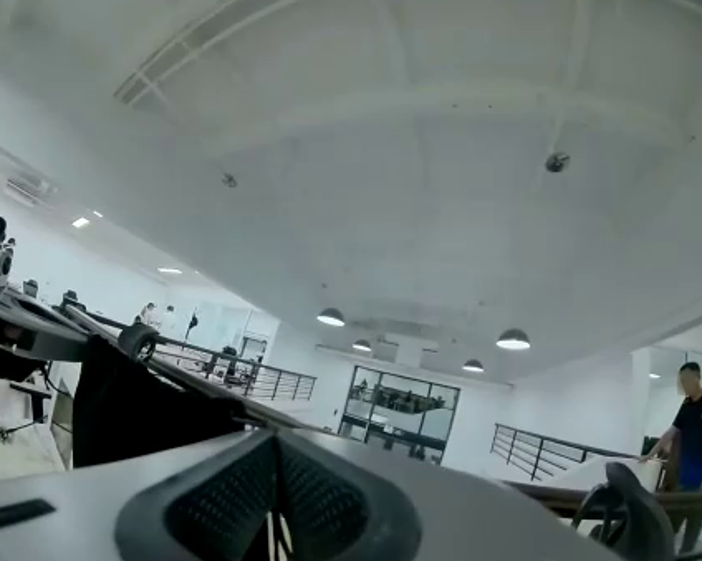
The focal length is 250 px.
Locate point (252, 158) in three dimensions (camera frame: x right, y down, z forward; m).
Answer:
(-1.137, -1.547, 2.788)

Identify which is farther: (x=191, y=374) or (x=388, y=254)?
(x=388, y=254)

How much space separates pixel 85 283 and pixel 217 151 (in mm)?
5142

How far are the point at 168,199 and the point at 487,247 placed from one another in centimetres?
424.4

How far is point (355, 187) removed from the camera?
10.090 ft

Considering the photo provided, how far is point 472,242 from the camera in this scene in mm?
3445

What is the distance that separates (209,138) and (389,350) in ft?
19.703

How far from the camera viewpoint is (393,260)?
417.7 cm

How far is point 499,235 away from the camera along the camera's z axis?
10.564ft

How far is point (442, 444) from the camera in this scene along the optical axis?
583.0cm

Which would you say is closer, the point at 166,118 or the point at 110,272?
the point at 166,118

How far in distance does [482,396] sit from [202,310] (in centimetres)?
762.1

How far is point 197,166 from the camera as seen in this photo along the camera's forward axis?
8.563 feet

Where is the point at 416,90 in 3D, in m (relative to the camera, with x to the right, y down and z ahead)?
(0.643, -1.642, 1.992)

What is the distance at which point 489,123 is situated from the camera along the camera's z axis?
82.46 inches

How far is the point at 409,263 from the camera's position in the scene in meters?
4.156

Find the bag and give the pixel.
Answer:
(126, 409)

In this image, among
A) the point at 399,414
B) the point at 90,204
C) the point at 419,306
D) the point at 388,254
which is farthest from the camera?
the point at 399,414
